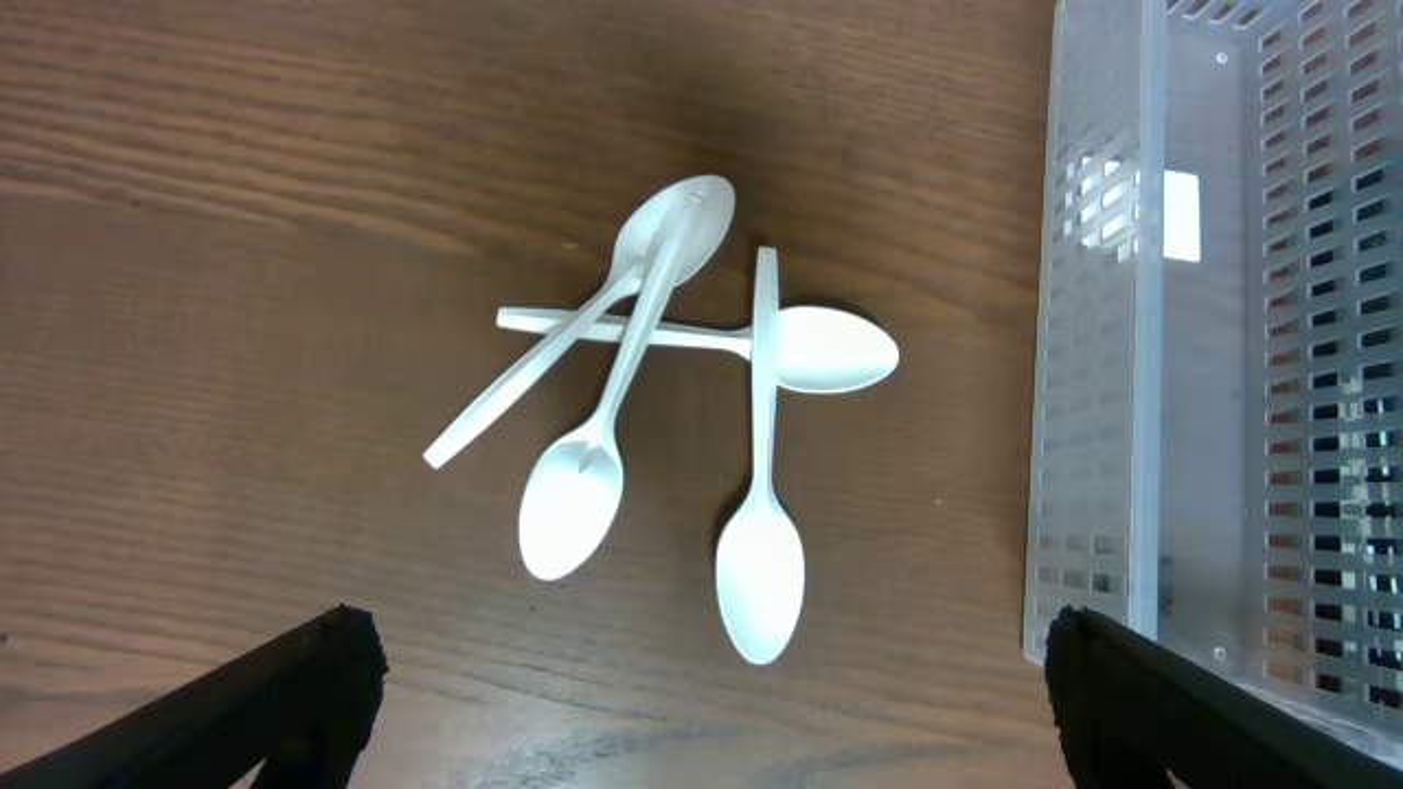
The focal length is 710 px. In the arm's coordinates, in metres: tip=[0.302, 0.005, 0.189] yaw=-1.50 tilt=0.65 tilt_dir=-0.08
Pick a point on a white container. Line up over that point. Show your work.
White container: pixel (1215, 511)
Where the gripper would land: (644, 568)
Offset right in the picture ≈ 0.255 m
Offset up in the picture ≈ 0.026 m
Picture right, in the arm's axes = (cos(yaw), sin(yaw)) = (cos(-1.50), sin(-1.50)) = (0.071, -0.997)
Picture up, in the arm's axes = (-sin(yaw), cos(yaw)) = (0.997, 0.071)
Move = offset right × picture right + offset up × picture up = 0.255 × (0.071, -0.997) + 0.026 × (0.997, 0.071) = (0.044, -0.252) m
New position = tip + move = (0.302, 0.005) + (0.044, -0.252) = (0.346, -0.247) m
Length of the move = √(0.044² + (-0.252)²) = 0.256 m
Already lined up (within 0.02 m)? 0.256 ≥ 0.02, so no
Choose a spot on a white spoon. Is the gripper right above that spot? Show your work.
White spoon: pixel (757, 551)
Where the gripper would land: (644, 568)
Offset right in the picture ≈ 0.044 m
Offset up in the picture ≈ 0.008 m
Picture right, in the arm's axes = (cos(yaw), sin(yaw)) = (cos(-1.50), sin(-1.50)) = (0.071, -0.997)
Picture up, in the arm's axes = (-sin(yaw), cos(yaw)) = (0.997, 0.071)
Move = offset right × picture right + offset up × picture up = 0.044 × (0.071, -0.997) + 0.008 × (0.997, 0.071) = (0.011, -0.043) m
New position = tip + move = (0.302, 0.005) + (0.011, -0.043) = (0.313, -0.038) m
Length of the move = √(0.011² + (-0.043)²) = 0.044 m
Lined up (within 0.02 m)? 0.044 ≥ 0.02, so no
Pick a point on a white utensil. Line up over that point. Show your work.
White utensil: pixel (649, 222)
Where the gripper would land: (644, 568)
Offset right in the picture ≈ -0.002 m
Offset up in the picture ≈ 0.143 m
Picture right, in the arm's axes = (cos(yaw), sin(yaw)) = (cos(-1.50), sin(-1.50)) = (0.071, -0.997)
Picture up, in the arm's axes = (-sin(yaw), cos(yaw)) = (0.997, 0.071)
Move = offset right × picture right + offset up × picture up = -0.002 × (0.071, -0.997) + 0.143 × (0.997, 0.071) = (0.142, 0.012) m
New position = tip + move = (0.302, 0.005) + (0.142, 0.012) = (0.444, 0.017) m
Length of the move = √(0.142² + 0.012²) = 0.143 m
Already lined up (within 0.02 m)? 0.143 ≥ 0.02, so no
